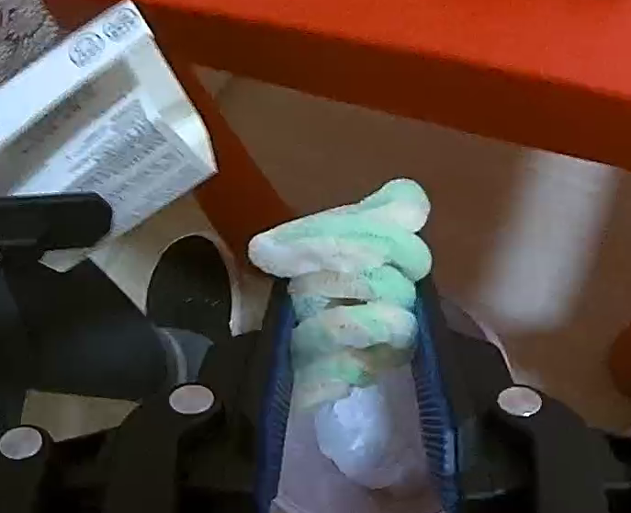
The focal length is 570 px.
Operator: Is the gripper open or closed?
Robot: Open, jaws apart
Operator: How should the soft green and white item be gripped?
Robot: Gently, without squashing it
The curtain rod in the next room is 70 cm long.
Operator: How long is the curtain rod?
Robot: 70 cm
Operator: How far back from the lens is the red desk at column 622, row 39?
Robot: 17.3 cm
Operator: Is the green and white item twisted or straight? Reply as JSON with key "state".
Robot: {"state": "twisted"}
